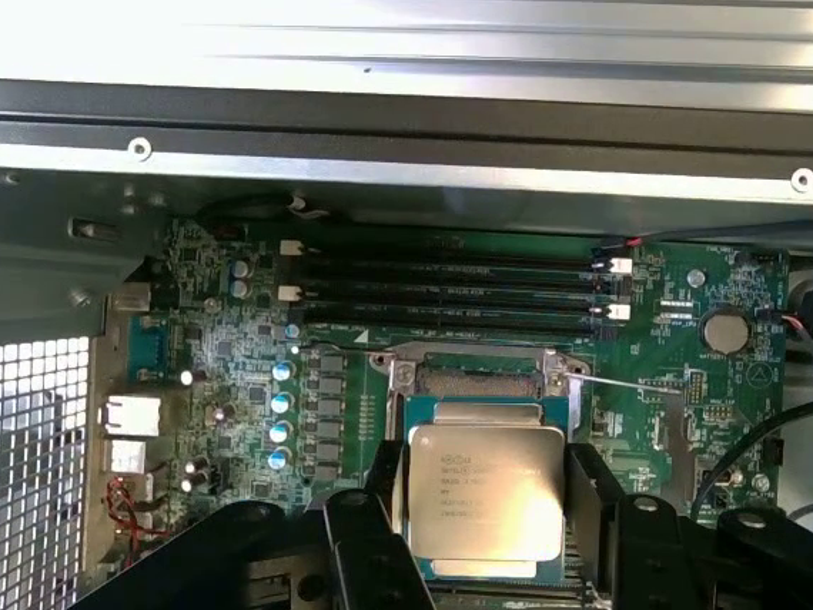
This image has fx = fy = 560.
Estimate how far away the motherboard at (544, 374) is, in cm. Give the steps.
Actual size ≈ 31.0 cm
Edge pixels: (129, 374), (782, 374)
Size in pixels = 782 - 129 = 653 px
Distance from the camera = focal length · actual size / size in pixels = 560 · 31.0 / 653 = 26.6 cm
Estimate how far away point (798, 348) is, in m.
0.282
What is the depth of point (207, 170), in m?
0.119
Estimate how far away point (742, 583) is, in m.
0.092
